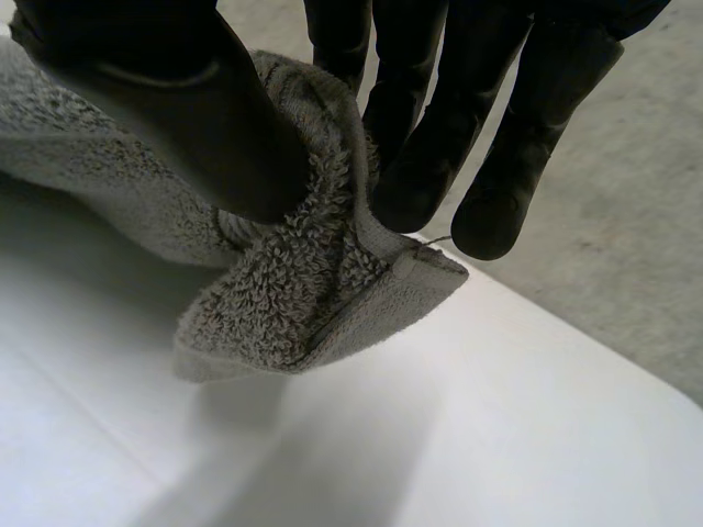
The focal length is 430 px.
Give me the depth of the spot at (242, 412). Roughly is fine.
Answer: Approximately 24 cm.
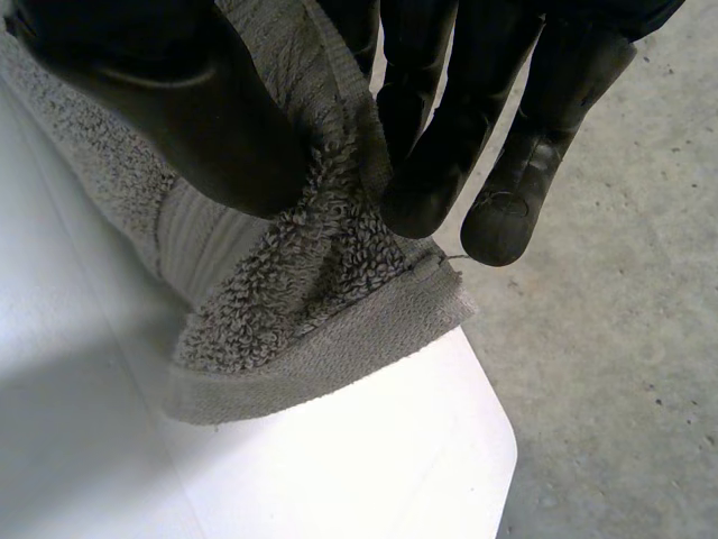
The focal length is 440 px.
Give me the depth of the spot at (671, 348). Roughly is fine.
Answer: Approximately 60 cm.
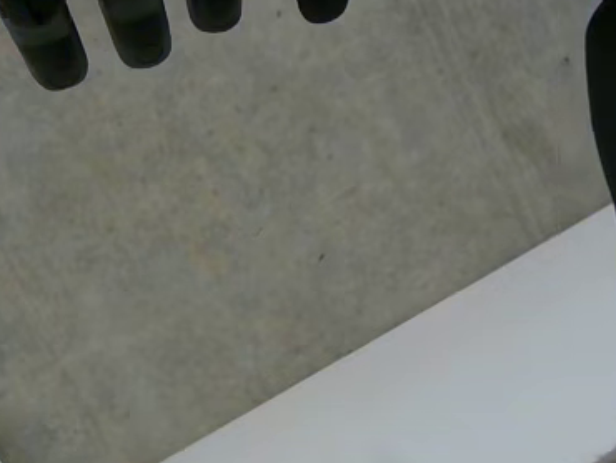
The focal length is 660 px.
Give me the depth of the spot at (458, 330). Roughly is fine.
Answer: Approximately 59 cm.
